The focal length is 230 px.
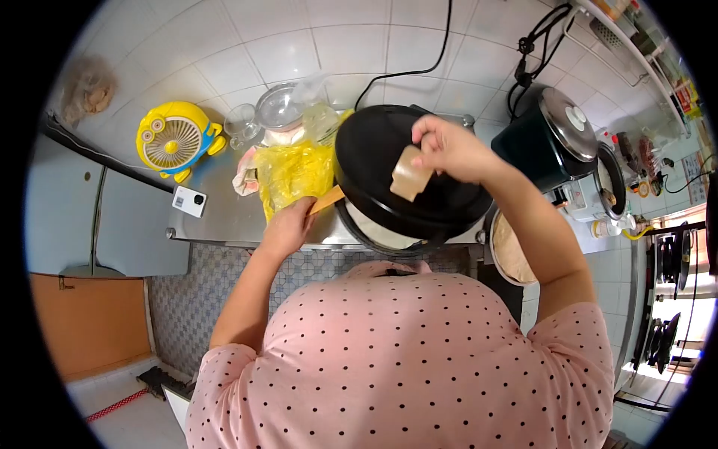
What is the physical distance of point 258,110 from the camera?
465 mm

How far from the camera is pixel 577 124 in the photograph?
0.36 m

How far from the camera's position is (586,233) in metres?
0.57

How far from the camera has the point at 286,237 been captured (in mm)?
356

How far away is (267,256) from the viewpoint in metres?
0.34

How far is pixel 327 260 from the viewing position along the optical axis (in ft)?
4.29

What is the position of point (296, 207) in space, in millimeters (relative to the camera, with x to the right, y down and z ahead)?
(-134, -29, 374)

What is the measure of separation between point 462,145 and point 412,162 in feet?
0.24

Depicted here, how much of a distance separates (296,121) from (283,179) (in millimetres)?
145

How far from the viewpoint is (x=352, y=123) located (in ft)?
1.21

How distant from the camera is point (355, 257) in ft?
4.50

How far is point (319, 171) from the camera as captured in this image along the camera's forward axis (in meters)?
0.54

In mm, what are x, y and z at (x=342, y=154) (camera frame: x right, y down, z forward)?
(-48, -105, 331)

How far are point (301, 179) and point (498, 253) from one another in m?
0.53

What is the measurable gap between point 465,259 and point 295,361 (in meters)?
1.38

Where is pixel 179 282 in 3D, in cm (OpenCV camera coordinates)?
(-150.4, 44.4, 125.3)

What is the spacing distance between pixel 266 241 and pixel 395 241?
0.903 feet

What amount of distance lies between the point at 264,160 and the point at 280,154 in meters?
0.04
